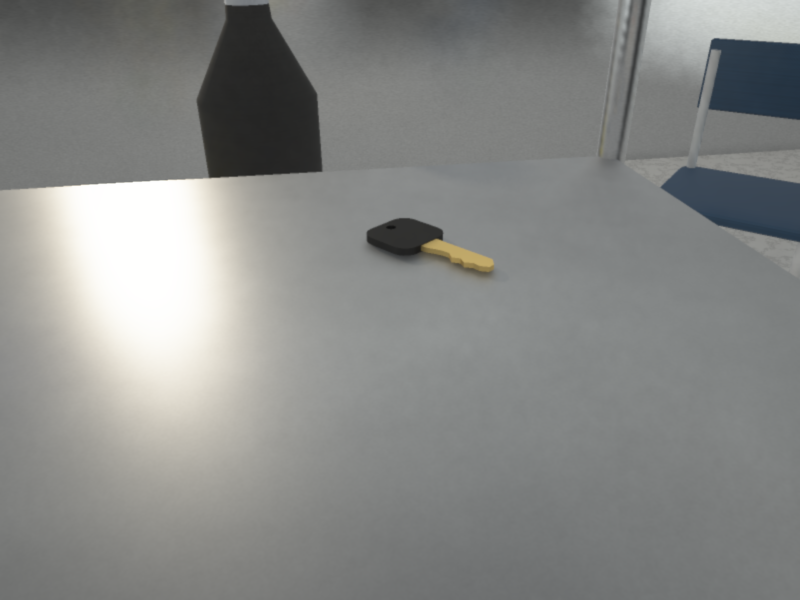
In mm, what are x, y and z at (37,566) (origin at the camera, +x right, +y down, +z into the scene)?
(-69, 50, 121)

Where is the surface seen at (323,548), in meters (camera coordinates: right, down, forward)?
(-0.015, 0.048, 0.124)

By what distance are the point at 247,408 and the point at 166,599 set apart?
0.177 ft

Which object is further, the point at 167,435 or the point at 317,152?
the point at 317,152

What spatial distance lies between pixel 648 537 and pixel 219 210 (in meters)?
0.219

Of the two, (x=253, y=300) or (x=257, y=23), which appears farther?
(x=257, y=23)

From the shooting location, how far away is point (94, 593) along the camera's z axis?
0.381 feet

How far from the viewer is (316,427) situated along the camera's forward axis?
0.155 meters

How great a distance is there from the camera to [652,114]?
357.4 cm

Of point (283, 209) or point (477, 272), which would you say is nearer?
point (477, 272)

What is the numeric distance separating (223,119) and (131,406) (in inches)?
12.77

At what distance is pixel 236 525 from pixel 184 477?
20mm

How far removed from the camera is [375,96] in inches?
129.01

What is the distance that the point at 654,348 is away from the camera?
18.4 cm

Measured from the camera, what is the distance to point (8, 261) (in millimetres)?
238

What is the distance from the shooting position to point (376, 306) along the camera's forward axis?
0.677 ft

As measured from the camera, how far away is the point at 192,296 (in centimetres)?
21.3
